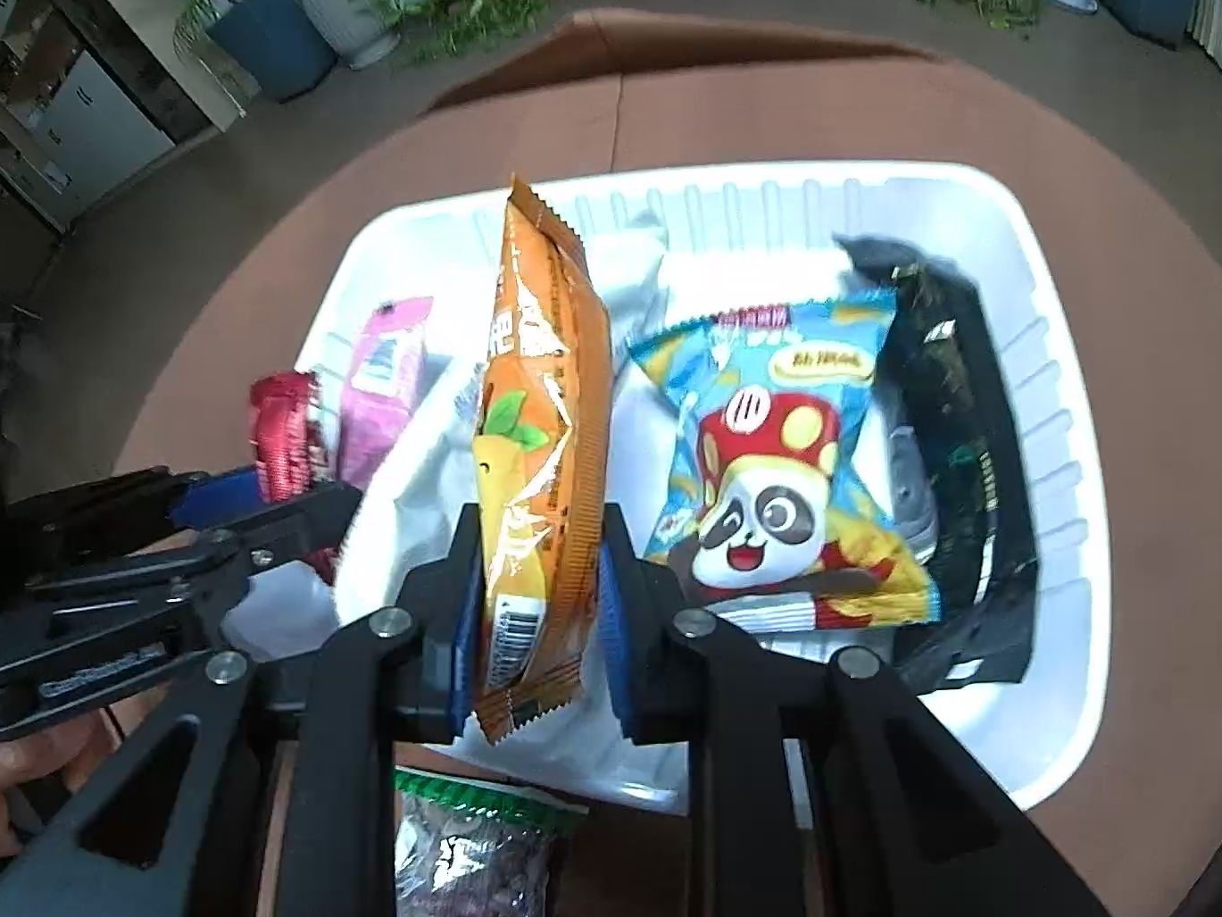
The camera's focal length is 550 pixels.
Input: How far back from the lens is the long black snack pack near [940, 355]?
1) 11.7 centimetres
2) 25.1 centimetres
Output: 1
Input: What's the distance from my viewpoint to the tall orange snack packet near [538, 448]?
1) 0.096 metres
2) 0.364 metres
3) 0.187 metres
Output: 1
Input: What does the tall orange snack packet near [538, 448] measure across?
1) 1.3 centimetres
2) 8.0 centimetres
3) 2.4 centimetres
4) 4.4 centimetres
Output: 3
